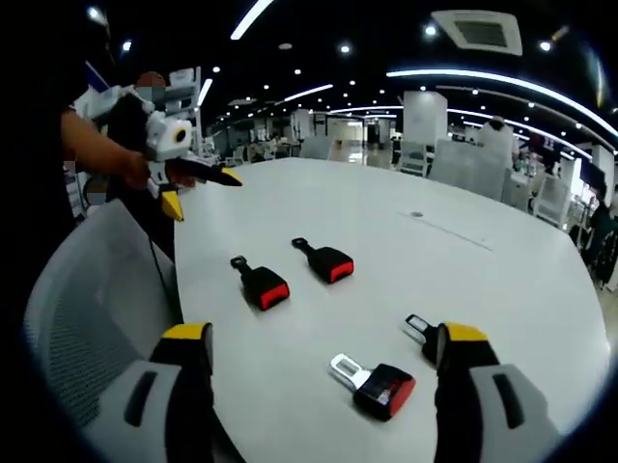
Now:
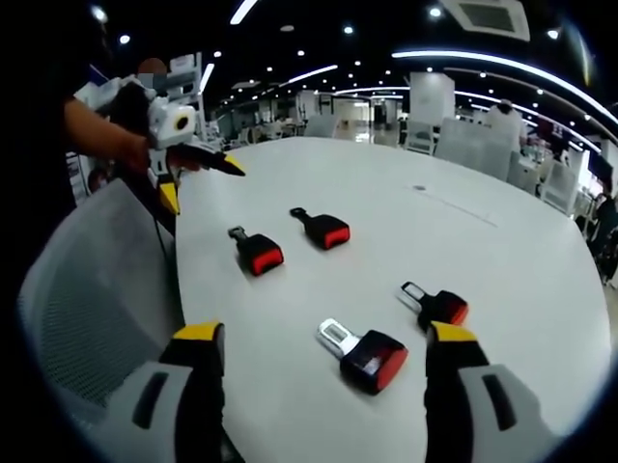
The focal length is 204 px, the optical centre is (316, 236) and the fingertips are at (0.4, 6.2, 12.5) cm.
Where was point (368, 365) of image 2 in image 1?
[381, 396]
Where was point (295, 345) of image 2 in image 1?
[308, 380]
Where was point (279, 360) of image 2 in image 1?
[294, 394]
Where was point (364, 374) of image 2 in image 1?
[378, 404]
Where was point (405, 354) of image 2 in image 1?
[413, 383]
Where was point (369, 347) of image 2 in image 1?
[380, 380]
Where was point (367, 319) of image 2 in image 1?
[375, 353]
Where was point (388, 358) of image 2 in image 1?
[398, 388]
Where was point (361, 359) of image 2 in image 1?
[374, 391]
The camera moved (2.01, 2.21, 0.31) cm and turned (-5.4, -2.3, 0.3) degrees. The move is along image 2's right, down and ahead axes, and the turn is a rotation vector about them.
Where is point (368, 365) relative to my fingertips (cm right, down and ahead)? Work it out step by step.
In image 1: (381, 396)
Lens distortion: too large to triangulate
Depth by eye ≈ 13.5 cm
Right of the camera ≈ 4.2 cm
Down from the camera ≈ 10.3 cm
Offset = (right, down, depth) − fingertips = (4.2, 10.3, 13.5) − (0.4, 6.2, 12.5) = (3.8, 4.1, 1.0) cm
Is that point where the fingertips would close? no
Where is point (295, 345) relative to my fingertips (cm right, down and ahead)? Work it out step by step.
In image 1: (308, 380)
Lens distortion: large, but it has little effect on this depth
Without the rotation = (308, 380) rotated by (5.4, 2.3, -0.3) degrees = (317, 353)
Parallax in x = 317 − 295 = 22 px
Pixels from centre = 317 − 316 = 1 px
Depth = (focal length × move right − pixels from centre × move ahead) / parallax = (204 × 2.01 − 1 × 0.31) / 22 = (410.04 − 0.31) / 22 = 409.73 / 22 = 18.6 cm
Right of the camera ≈ -2.0 cm
Down from the camera ≈ 11.1 cm
Offset = (right, down, depth) − fingertips = (-2.0, 11.1, 18.6) − (0.4, 6.2, 12.5) = (-2.4, 4.9, 6.1) cm
Is that point where the fingertips would close? no
